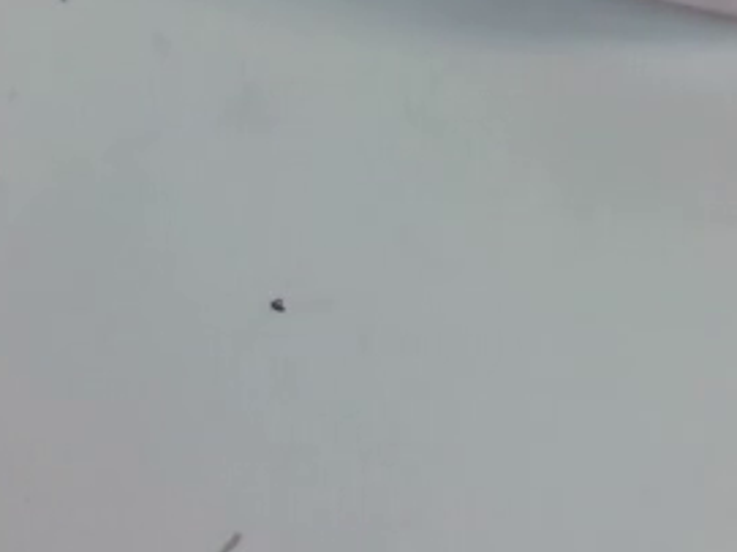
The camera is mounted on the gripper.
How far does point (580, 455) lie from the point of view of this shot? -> 269 millimetres
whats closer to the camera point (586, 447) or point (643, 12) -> point (586, 447)
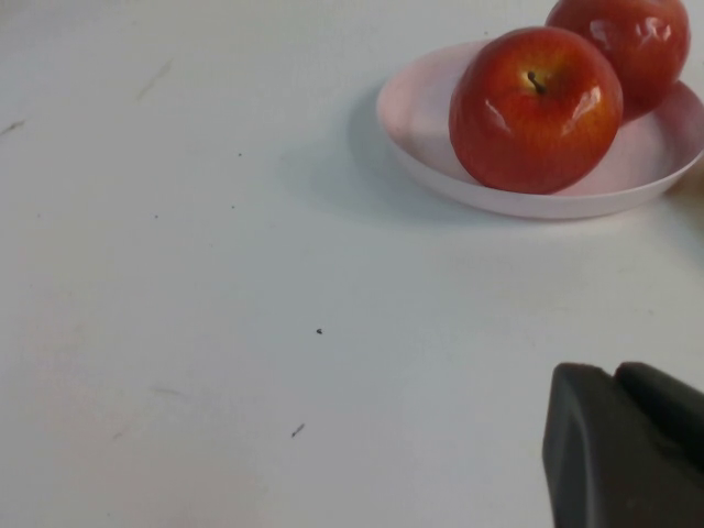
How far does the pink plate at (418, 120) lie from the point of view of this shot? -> 417 millimetres
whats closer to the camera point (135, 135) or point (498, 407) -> point (498, 407)
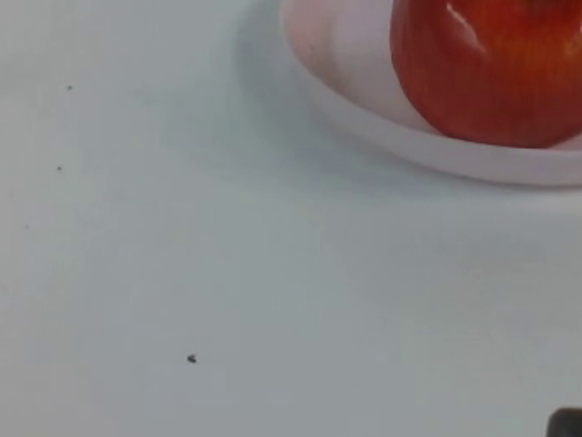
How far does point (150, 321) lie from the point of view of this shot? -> 305 millimetres
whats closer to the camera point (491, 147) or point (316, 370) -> point (316, 370)
